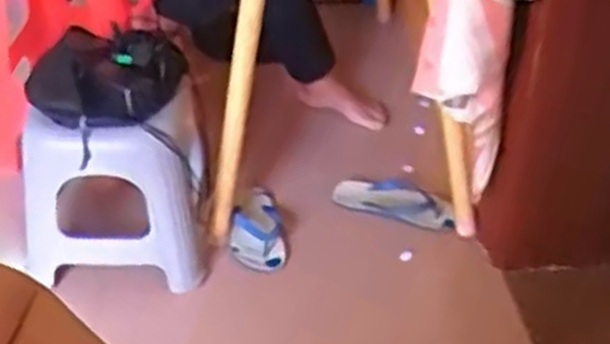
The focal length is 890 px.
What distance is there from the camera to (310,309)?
1617 mm

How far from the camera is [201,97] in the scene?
68.90 inches

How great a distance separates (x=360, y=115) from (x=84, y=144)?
0.799 m

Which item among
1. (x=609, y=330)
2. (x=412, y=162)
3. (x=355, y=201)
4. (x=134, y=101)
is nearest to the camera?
(x=134, y=101)

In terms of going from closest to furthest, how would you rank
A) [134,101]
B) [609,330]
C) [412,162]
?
1. [134,101]
2. [609,330]
3. [412,162]

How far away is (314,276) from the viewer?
5.399ft

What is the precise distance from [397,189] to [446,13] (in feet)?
1.705

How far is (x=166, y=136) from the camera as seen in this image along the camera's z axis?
140.7 centimetres

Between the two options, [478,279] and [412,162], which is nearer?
[478,279]

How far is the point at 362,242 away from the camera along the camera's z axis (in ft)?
5.491

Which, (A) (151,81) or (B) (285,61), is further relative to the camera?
(B) (285,61)

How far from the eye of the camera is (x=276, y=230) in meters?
1.660

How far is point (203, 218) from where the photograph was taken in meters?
1.637

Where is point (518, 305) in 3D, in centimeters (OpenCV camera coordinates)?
(38.6, 24.2, 163.9)

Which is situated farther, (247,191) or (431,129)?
(431,129)

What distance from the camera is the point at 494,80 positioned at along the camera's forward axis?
53.91 inches

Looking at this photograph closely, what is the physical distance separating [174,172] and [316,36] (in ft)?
2.082

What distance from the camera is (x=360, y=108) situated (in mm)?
2015

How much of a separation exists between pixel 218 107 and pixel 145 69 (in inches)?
12.92

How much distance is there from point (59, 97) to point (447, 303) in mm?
763

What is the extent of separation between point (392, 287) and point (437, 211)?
0.188m

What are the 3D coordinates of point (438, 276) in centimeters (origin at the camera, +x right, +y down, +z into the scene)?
(24.2, 19.0, 163.2)

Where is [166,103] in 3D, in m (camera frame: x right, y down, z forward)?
(-0.220, -0.109, 1.403)
